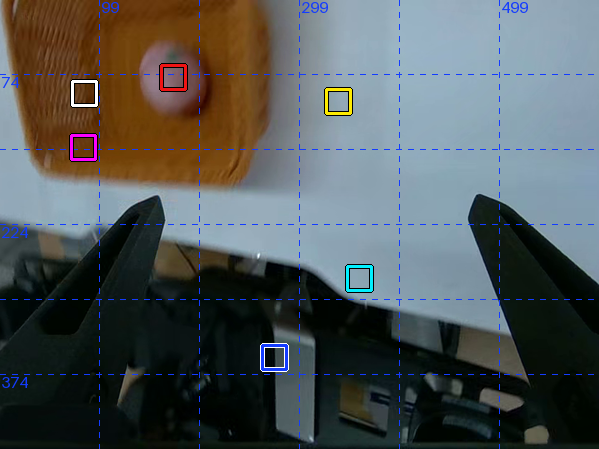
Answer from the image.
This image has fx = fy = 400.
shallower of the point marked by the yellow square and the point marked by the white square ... point marked by the yellow square
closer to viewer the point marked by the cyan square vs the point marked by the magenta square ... point marked by the cyan square
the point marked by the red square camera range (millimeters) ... 400
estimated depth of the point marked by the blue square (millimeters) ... 487
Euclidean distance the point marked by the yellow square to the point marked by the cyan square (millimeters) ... 175
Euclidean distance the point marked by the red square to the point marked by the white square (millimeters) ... 157
